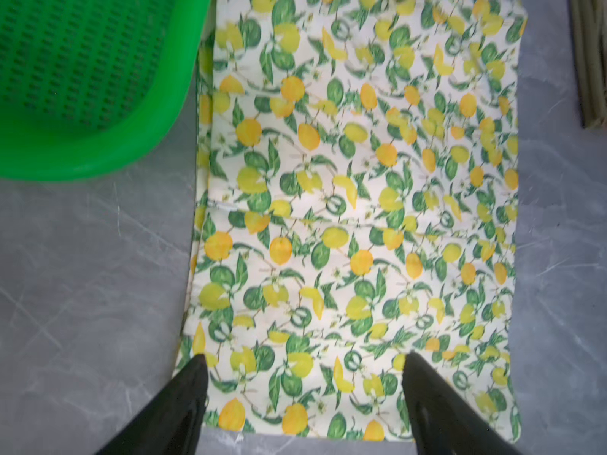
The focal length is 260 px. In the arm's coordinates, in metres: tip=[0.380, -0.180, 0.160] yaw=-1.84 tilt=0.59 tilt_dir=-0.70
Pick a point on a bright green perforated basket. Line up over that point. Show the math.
Bright green perforated basket: at (51, 98)
Where the gripper would land: (262, 292)
Offset right in the image ≈ -0.159 m
Offset up in the image ≈ 0.144 m
Image right, in the arm's axes = (cos(yaw), sin(yaw)) = (cos(-1.84), sin(-1.84)) = (-0.266, -0.964)
Image up, in the arm's axes = (-sin(yaw), cos(yaw)) = (0.964, -0.266)
Move = offset right * image right + offset up * image up = -0.159 * (-0.266, -0.964) + 0.144 * (0.964, -0.266) = (0.181, 0.115) m
Goal = tip + move = (0.380, -0.180) + (0.181, 0.115) = (0.561, -0.065) m
Length of the move = sqrt(0.181^2 + 0.115^2) = 0.214 m
Lined up to begin with (within 0.02 m)? 0.214 >= 0.02, so no
